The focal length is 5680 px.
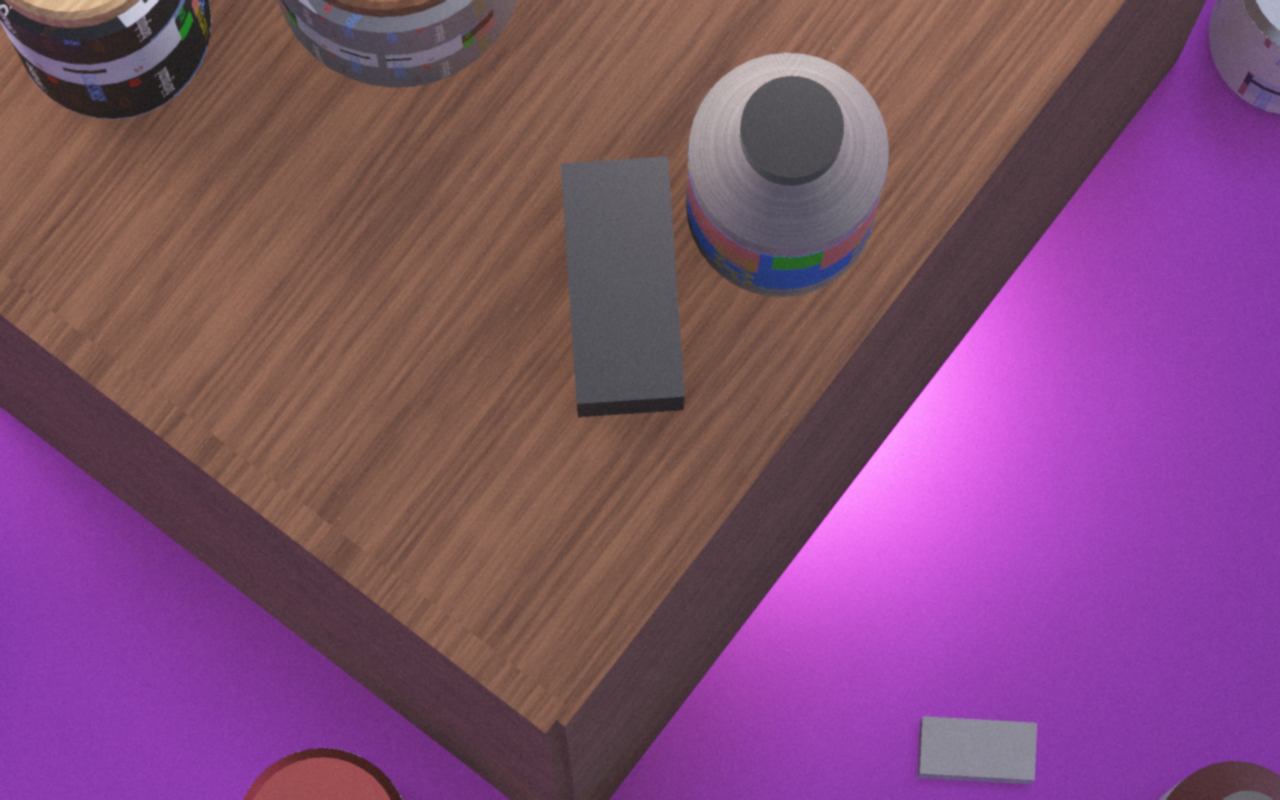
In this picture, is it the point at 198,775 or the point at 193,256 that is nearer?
the point at 193,256

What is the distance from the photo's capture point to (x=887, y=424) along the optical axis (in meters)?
2.22

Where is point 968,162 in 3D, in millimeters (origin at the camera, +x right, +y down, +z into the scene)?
(102, -74, 1766)

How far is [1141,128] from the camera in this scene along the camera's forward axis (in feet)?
7.56

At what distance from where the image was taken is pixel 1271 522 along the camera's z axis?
2281 millimetres

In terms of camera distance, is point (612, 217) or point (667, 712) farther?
point (667, 712)

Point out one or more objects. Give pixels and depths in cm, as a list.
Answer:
- bottle [785, 174]: 163.7 cm

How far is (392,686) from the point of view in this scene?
2.12 m

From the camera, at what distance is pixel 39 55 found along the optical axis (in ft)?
5.51

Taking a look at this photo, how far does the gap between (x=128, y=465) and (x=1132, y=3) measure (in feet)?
1.39

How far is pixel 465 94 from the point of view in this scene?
1769mm

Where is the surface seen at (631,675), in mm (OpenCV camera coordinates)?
(-3, 90, 1858)

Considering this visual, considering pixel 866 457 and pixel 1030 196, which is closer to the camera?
pixel 1030 196

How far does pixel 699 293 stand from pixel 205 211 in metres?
0.16

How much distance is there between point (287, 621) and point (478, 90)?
1.648 ft

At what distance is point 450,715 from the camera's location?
202.0 centimetres

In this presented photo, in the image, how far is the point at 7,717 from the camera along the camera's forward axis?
2269 mm

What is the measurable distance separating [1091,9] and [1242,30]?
455 millimetres
